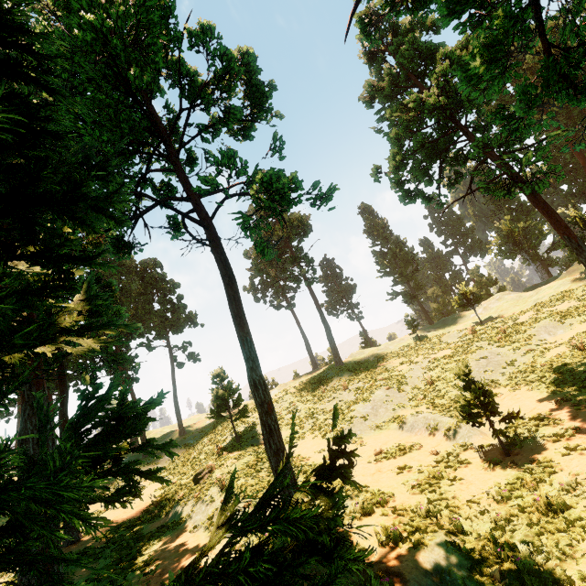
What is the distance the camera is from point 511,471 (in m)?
10.1

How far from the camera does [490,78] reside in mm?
5301

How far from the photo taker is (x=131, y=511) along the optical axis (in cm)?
1970

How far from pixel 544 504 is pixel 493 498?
5.16 ft

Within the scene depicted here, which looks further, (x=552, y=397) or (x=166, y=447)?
(x=552, y=397)

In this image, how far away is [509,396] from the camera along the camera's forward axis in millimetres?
16266

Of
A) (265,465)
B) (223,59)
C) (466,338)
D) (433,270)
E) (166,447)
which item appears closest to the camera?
(166,447)

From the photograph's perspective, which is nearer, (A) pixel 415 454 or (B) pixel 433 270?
(A) pixel 415 454

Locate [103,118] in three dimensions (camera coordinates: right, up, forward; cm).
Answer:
(-588, 540, 906)

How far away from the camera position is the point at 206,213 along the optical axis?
33.9ft

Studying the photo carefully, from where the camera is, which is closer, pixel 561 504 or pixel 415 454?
pixel 561 504

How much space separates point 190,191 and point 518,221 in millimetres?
71220

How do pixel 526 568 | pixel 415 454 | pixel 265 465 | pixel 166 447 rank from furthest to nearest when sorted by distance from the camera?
pixel 265 465, pixel 415 454, pixel 526 568, pixel 166 447

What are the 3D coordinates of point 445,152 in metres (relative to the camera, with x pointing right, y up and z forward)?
(8.76, 8.07, 16.83)

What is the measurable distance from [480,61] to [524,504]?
11.0 m

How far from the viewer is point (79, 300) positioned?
4.26m

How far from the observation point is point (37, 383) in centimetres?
999

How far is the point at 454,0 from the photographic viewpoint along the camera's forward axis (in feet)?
21.5

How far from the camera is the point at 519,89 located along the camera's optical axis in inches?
202

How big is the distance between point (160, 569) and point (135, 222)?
12669mm

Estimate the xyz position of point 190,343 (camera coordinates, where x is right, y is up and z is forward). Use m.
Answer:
(-14.90, -7.41, 42.75)

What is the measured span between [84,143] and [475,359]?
2439cm

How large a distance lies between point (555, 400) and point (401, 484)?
327 inches
